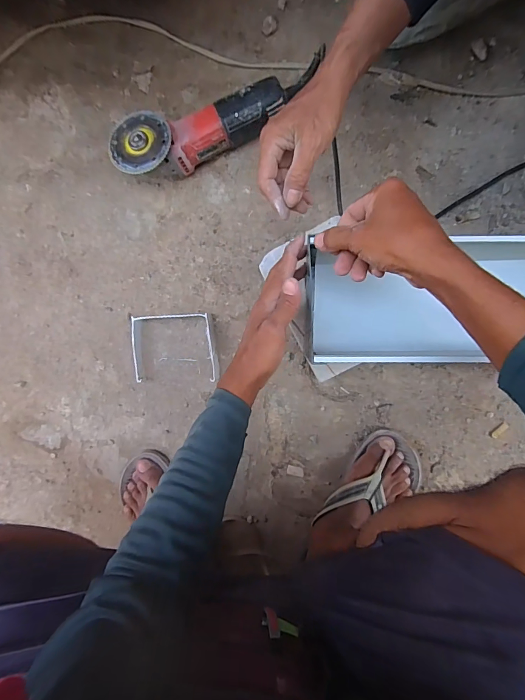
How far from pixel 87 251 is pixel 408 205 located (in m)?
0.521

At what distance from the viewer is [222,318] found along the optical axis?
0.617m

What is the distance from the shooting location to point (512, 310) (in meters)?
0.279

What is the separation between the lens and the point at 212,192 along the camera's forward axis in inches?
24.08

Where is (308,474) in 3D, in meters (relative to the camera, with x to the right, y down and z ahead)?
(0.075, 0.204, 0.622)

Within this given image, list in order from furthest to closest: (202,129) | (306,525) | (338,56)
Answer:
(306,525), (202,129), (338,56)

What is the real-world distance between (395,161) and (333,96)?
241mm

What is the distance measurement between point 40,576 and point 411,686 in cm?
35.0

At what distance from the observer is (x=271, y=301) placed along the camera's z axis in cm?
41.6

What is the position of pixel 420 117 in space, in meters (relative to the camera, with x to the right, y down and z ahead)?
(0.240, -0.352, 0.574)

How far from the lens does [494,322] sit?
0.289m

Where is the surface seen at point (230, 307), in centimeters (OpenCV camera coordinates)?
(-5.2, -6.9, 61.6)

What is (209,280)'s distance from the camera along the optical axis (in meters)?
0.623

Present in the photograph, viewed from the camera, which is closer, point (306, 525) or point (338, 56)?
point (338, 56)

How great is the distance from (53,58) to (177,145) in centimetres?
29.7

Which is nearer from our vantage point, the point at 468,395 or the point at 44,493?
the point at 468,395

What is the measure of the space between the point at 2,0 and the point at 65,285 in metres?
0.476

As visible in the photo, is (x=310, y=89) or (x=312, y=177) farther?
(x=312, y=177)

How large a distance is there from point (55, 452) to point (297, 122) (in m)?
0.633

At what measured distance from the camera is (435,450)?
0.600m

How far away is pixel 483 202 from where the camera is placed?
1.888 feet

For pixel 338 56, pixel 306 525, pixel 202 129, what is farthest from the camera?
pixel 306 525

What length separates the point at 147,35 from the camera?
0.614 m
